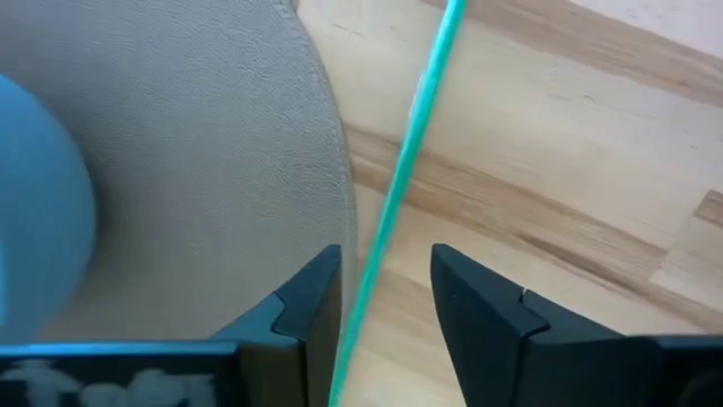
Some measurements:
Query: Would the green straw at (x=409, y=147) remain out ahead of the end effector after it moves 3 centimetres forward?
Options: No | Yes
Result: Yes
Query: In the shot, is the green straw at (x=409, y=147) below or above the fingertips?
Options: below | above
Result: above
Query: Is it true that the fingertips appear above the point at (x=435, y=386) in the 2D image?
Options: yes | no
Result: yes
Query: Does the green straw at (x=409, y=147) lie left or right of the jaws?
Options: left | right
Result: right
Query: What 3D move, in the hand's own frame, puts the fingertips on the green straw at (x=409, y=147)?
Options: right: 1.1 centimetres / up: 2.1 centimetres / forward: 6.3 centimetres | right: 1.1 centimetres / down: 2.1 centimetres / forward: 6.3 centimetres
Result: right: 1.1 centimetres / up: 2.1 centimetres / forward: 6.3 centimetres
